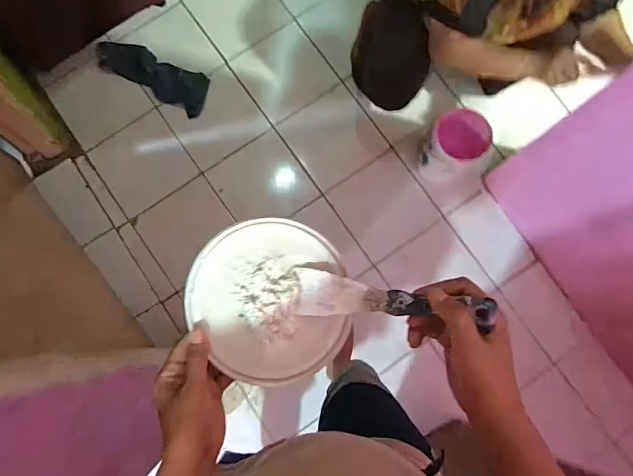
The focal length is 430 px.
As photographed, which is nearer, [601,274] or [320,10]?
[601,274]

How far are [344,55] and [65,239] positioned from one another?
1164 mm

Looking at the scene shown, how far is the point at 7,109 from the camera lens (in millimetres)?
1227

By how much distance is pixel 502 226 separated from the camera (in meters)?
1.520

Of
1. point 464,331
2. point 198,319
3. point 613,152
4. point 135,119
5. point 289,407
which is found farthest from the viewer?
point 135,119

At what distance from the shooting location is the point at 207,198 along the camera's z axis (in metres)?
1.513

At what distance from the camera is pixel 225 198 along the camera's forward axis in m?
1.514

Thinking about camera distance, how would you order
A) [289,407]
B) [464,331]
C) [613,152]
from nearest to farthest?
[464,331], [613,152], [289,407]

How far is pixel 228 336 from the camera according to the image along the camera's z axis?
0.462 meters

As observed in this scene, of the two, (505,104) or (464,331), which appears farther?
(505,104)

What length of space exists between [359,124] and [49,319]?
123.7 centimetres

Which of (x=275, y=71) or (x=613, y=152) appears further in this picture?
(x=275, y=71)

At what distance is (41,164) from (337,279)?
142.8cm

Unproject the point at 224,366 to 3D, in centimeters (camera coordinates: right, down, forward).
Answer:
(-10.1, 14.0, 44.6)

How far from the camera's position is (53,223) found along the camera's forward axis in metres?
1.192

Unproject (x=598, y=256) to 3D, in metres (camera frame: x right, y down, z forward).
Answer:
(0.856, 0.065, 1.404)

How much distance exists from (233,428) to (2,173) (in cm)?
103.1

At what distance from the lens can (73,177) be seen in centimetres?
142.7

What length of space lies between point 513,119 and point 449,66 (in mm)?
448

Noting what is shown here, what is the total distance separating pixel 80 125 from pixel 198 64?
478mm

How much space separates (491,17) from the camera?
1.204m

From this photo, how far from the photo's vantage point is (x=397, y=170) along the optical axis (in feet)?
4.988

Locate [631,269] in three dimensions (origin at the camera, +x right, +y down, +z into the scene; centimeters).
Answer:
(89.9, 9.9, 132.8)
